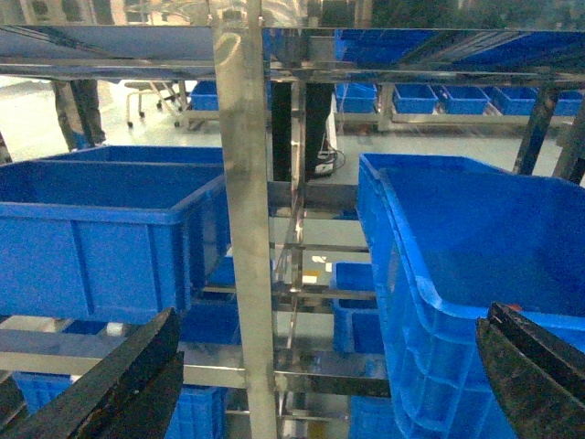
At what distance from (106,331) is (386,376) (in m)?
0.388

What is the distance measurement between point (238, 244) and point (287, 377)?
19.9 cm

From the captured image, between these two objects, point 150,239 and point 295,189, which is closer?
point 150,239

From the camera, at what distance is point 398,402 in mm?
370

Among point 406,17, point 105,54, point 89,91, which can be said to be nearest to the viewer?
point 406,17

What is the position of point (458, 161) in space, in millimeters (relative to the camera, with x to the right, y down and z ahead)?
(445, -190, 1043)

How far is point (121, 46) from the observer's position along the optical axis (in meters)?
0.430

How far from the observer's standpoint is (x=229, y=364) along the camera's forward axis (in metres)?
0.466

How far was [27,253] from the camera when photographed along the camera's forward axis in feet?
1.605

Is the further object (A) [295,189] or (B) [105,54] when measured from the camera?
(A) [295,189]

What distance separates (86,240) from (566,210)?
742 millimetres

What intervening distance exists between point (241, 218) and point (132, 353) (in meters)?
0.271

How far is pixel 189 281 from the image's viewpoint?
1.729 feet

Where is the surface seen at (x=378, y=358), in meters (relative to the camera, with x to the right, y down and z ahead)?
(0.101, 0.168, 0.478)

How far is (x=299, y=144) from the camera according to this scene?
107.5 cm

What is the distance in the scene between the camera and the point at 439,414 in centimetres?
33.5

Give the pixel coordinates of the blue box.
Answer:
(474, 246)

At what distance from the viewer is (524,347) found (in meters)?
0.085
